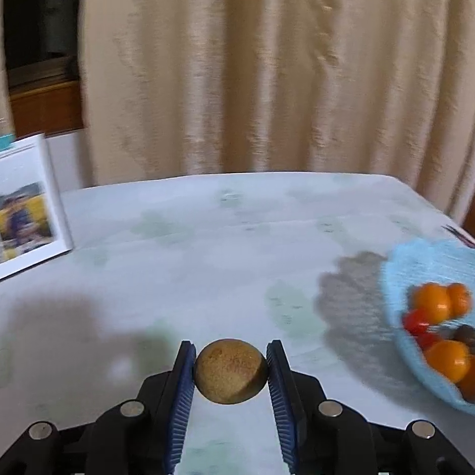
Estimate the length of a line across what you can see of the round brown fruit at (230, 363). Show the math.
Physical size ≈ 2.5 cm
Edges: (230, 338), (230, 404)
Size in pixels = 404 − 338 = 66 px
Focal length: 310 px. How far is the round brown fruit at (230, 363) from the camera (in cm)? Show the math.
Distance = focal length × physical size / size in pixels = 310 × 2.5 / 66 = 11.7 cm
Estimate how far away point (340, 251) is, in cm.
35.1
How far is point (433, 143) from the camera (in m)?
0.76
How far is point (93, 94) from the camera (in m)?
0.45
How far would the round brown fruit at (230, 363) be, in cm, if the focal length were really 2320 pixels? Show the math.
Distance = focal length × physical size / size in pixels = 2320 × 2.5 / 66 = 87.9 cm
